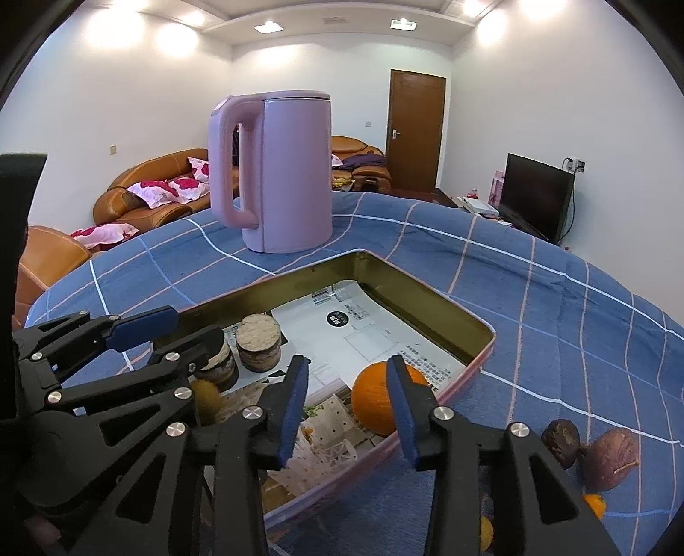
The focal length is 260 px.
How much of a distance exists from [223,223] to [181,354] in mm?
210

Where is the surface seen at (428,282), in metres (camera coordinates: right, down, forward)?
(0.097, -0.014, 0.293)

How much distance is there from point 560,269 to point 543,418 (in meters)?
0.201

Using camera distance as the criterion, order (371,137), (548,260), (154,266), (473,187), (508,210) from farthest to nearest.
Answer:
(371,137) → (473,187) → (508,210) → (154,266) → (548,260)

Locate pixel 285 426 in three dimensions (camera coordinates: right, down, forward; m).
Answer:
(-0.019, 0.042, 0.074)

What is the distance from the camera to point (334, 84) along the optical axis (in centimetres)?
307.8

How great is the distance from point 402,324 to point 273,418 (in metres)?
0.170

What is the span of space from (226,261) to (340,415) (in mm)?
251

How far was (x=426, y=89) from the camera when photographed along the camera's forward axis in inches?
118.64

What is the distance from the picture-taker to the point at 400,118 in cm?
334.5

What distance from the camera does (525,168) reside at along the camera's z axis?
1.325 meters

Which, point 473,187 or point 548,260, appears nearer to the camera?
point 548,260

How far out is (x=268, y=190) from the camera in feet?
0.965

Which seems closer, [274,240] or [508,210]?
[274,240]

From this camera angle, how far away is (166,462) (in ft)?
0.153

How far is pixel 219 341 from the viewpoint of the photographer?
0.141 m

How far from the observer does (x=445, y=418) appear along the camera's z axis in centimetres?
7.1
